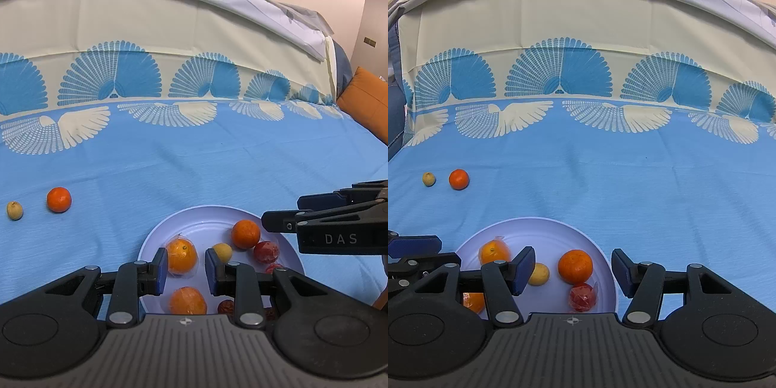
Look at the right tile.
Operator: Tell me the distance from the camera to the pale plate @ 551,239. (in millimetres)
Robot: 270
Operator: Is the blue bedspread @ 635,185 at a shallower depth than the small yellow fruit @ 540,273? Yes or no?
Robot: no
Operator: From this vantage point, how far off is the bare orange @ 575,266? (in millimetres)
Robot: 223
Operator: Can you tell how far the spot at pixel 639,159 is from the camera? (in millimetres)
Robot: 391
